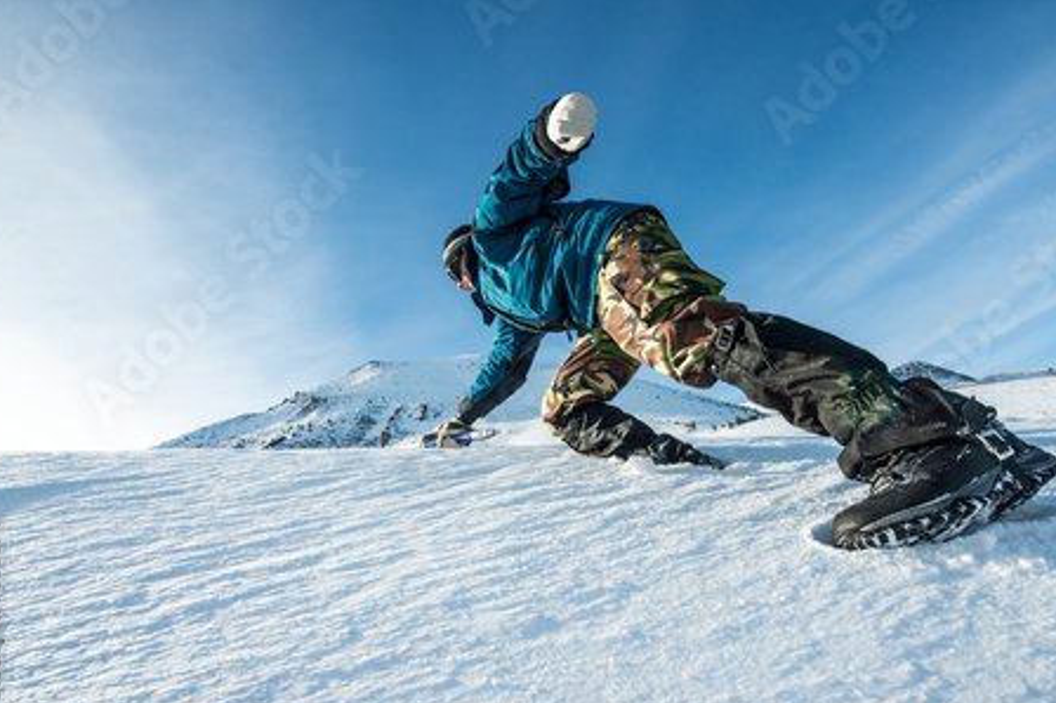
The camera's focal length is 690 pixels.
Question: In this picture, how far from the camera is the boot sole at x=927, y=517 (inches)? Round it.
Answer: The camera is 44 inches from the boot sole at x=927, y=517.

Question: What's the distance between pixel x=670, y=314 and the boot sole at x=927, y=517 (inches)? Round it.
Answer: Somewhere around 25 inches.

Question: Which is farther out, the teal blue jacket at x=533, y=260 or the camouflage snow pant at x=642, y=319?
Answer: The teal blue jacket is further away.

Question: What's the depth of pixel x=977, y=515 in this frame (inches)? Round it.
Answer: Looks like 45 inches.

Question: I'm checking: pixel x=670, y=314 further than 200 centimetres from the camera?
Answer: no

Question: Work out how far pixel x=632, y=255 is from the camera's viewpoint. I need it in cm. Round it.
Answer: 159 centimetres from the camera.

